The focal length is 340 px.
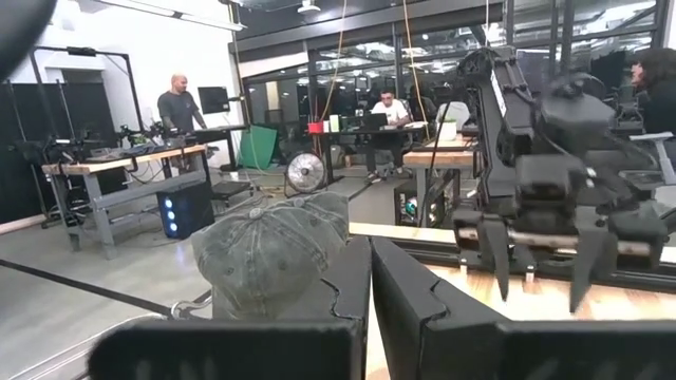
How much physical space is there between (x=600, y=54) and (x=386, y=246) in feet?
14.714

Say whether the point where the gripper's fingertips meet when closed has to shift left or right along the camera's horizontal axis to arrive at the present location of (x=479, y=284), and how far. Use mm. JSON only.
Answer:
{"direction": "right", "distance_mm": 228}

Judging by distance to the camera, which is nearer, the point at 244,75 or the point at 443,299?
the point at 443,299

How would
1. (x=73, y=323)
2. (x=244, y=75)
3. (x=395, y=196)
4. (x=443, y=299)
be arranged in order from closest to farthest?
1. (x=443, y=299)
2. (x=73, y=323)
3. (x=395, y=196)
4. (x=244, y=75)

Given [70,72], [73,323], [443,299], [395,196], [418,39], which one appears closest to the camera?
[443,299]

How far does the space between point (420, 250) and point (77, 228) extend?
11.498 ft

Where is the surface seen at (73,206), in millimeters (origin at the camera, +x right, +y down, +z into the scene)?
(-2373, 117, 3009)

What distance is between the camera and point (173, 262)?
2.743 meters

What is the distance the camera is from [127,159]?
278.3cm

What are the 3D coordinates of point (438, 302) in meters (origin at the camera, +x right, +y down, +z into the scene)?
(0.019, 0.021, 0.064)

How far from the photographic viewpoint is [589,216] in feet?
1.064

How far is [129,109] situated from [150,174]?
2.532ft

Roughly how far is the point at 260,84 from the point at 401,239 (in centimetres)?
445.3

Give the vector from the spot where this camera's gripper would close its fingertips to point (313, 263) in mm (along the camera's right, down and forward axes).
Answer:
(-41, 62, 287)

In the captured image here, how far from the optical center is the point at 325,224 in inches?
17.05

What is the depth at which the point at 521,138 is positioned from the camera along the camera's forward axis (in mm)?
375

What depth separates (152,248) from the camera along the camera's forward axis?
3074 mm

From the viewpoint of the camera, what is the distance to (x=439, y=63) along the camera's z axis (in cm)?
411.5

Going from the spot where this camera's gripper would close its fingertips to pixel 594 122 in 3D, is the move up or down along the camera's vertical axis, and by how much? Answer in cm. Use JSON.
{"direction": "up", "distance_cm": 8.7}

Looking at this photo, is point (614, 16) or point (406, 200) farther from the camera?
point (614, 16)

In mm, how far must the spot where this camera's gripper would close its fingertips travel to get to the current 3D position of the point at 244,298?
310

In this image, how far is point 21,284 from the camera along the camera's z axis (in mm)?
2587

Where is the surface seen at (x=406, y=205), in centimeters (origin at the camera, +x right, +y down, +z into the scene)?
(49.4, 9.0, 256.9)

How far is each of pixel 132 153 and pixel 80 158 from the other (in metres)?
0.417

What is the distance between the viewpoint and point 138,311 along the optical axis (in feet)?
6.789

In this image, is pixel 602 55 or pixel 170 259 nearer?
pixel 170 259

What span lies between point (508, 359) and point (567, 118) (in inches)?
14.98
